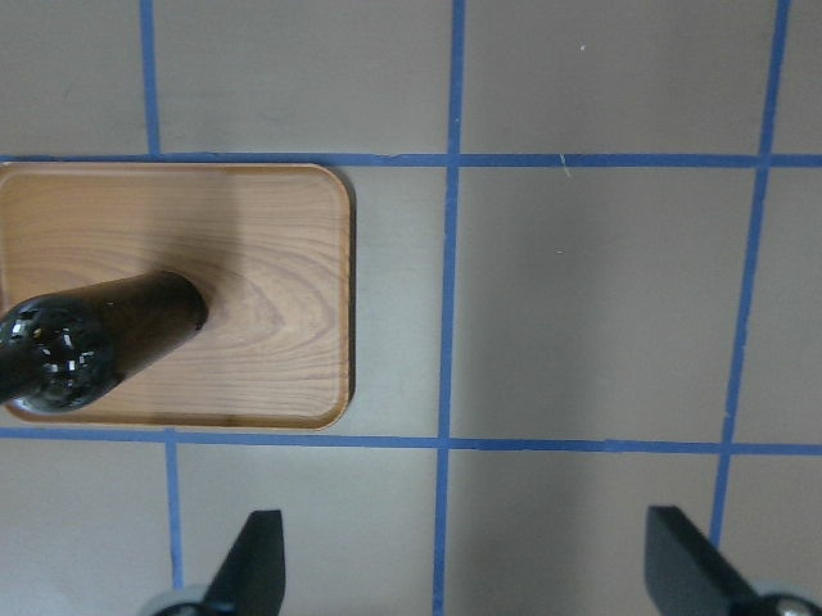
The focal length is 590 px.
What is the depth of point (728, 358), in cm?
49.1
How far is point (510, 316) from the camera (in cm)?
48.9
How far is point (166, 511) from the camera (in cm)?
52.9
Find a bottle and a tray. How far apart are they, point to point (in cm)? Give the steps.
Bottle: pixel (72, 343), depth ≈ 32.9 cm
Tray: pixel (258, 234), depth ≈ 48.0 cm
Difference across the image ≈ 10.1 cm
Depth difference = 48.0 − 32.9 = 15.1 cm
Distance = √(difference across the image² + depth difference²) = √(10.1² + 15.1²) = 18.2 cm
